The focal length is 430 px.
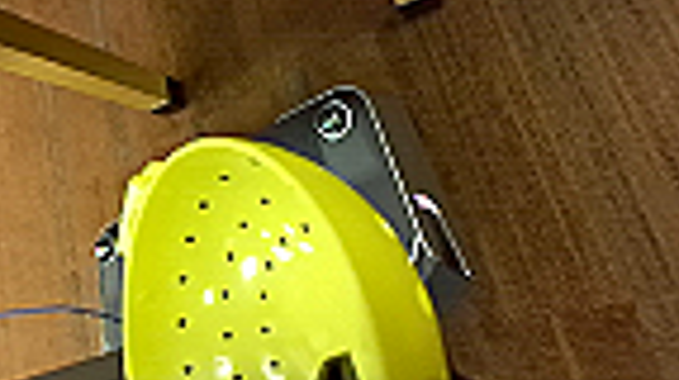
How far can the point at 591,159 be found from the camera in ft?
2.363

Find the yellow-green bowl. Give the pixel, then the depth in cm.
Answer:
(263, 292), 19.7 cm

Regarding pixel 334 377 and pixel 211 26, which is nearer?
pixel 334 377

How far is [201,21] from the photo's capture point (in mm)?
1130

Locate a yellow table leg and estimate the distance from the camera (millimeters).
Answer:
(64, 59), 833 millimeters

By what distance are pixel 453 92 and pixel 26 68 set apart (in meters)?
0.835

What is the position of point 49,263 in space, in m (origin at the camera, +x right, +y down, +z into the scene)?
(-1.008, 0.257, 1.447)

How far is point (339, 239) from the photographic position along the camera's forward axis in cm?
14.9

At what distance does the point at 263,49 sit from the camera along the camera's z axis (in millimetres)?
1027

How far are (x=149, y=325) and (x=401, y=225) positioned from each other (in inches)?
15.51

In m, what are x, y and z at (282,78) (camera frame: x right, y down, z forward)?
(-0.135, -0.263, 0.998)

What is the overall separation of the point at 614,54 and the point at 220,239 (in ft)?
2.477

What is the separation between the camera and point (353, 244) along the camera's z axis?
0.491 feet

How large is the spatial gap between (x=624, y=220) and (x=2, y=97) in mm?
2098

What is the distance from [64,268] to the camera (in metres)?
1.400

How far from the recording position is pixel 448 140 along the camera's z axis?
2.679 ft

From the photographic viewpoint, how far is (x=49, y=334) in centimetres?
140.5

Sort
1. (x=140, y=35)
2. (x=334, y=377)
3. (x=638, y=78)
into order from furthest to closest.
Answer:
(x=140, y=35), (x=638, y=78), (x=334, y=377)

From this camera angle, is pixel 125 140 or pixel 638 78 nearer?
pixel 638 78
